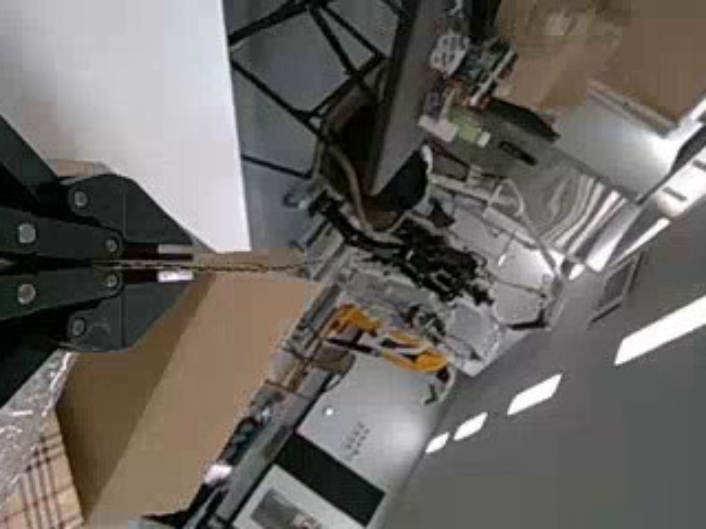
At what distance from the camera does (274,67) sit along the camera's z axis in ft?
7.154

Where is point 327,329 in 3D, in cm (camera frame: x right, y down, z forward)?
(-32.0, 85.0, 628.6)

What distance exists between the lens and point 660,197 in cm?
427.5

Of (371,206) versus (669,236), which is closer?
(371,206)

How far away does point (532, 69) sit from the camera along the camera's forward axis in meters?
1.336

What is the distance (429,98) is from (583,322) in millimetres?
4963

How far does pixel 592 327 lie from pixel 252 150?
433.5 centimetres

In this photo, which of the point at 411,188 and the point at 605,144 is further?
the point at 605,144

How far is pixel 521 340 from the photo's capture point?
7.611m

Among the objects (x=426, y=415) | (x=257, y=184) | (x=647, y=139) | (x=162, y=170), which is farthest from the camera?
(x=426, y=415)

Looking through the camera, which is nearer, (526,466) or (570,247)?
(526,466)

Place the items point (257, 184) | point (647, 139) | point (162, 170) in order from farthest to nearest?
point (647, 139) > point (257, 184) > point (162, 170)

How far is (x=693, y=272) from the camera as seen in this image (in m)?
3.751

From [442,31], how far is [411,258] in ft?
7.153

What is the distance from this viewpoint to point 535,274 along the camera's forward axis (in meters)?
6.103

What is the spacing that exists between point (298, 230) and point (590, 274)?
4495mm

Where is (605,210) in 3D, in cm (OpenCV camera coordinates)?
(300.9, -64.5, 547.6)

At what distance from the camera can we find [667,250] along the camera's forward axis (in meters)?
4.492

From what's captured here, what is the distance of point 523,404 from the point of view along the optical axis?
18.532 feet

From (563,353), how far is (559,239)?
5.042ft

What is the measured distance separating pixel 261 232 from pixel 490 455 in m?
4.306

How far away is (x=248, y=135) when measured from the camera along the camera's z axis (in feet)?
7.749

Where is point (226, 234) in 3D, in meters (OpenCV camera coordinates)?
(-0.140, -0.033, 0.542)
